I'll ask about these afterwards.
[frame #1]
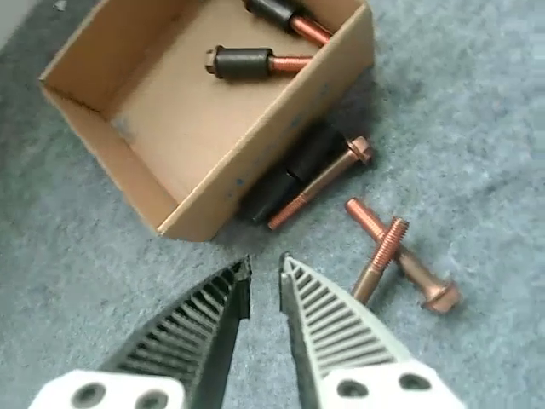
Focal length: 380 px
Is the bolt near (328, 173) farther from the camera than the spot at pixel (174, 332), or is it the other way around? the bolt near (328, 173)
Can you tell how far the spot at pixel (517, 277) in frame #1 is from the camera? roughly 18.7 cm
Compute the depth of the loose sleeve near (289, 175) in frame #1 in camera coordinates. roughly 22.1 cm
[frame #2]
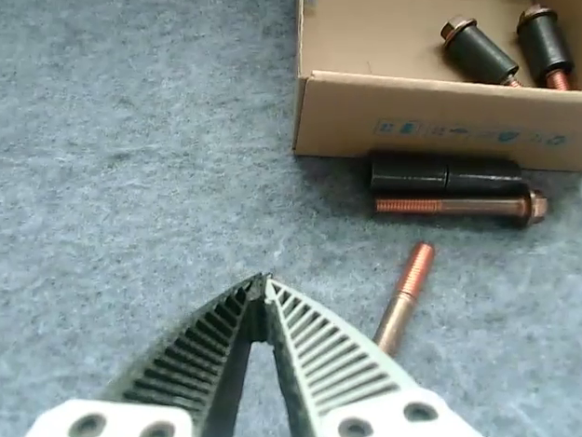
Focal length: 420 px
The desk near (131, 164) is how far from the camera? roughly 20.1 cm
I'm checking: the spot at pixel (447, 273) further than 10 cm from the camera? yep
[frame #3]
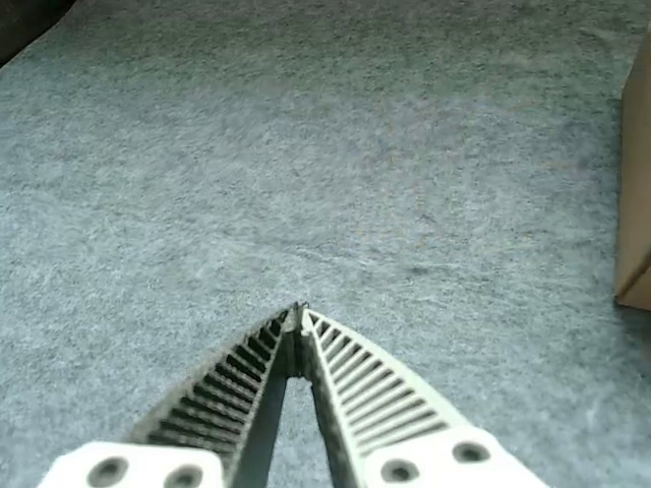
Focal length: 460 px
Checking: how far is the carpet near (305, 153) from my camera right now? roughly 29.0 cm
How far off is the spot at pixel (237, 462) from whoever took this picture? roughly 7.7 cm
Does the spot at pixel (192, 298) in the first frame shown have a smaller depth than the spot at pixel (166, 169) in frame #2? yep
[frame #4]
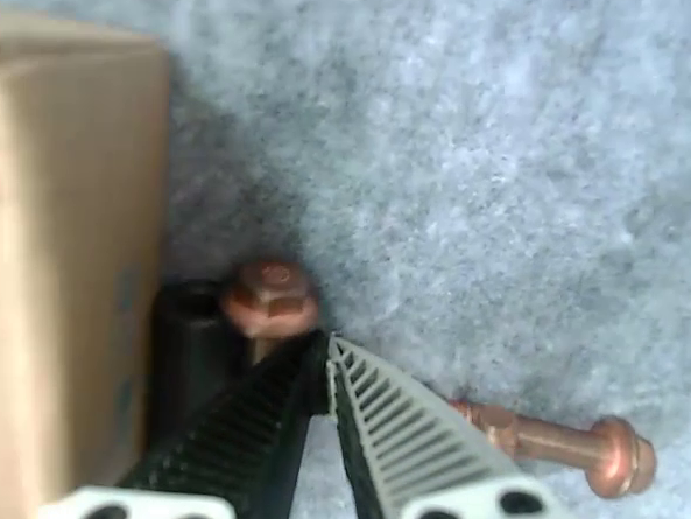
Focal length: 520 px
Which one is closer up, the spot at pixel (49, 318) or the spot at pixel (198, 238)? the spot at pixel (49, 318)
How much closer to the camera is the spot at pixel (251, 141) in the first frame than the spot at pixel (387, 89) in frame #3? 12.3 cm
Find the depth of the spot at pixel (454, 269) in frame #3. roughly 22.0 cm
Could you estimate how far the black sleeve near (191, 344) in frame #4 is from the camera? roughly 10.7 cm
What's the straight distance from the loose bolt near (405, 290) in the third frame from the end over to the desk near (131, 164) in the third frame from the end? roughly 13.7 cm
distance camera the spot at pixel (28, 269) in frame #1 roughly 30.7 cm
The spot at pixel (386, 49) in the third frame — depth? roughly 34.7 cm
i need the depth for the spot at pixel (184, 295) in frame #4 roughly 11.1 cm
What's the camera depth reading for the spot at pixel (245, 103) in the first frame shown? roughly 25.3 cm
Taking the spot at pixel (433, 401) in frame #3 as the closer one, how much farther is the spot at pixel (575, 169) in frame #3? roughly 15.8 cm
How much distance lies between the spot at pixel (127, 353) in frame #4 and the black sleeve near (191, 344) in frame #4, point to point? roughly 1.4 cm
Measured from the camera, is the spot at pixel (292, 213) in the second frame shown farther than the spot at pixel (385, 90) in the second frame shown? yep
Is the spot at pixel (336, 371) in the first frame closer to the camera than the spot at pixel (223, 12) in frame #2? yep
